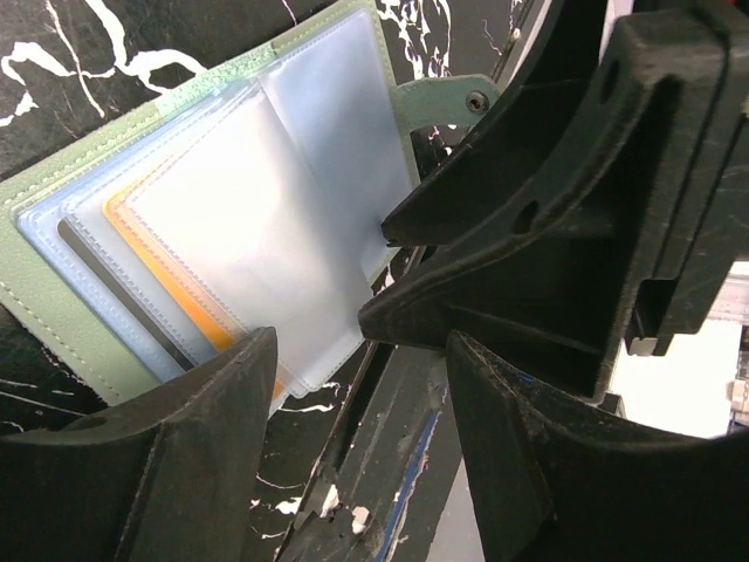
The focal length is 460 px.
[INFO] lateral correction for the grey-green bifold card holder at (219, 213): Left by 40 millimetres.
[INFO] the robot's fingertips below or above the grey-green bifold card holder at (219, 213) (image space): Below.
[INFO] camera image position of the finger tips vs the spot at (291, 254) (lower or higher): Lower.
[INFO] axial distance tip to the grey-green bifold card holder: 18 millimetres.
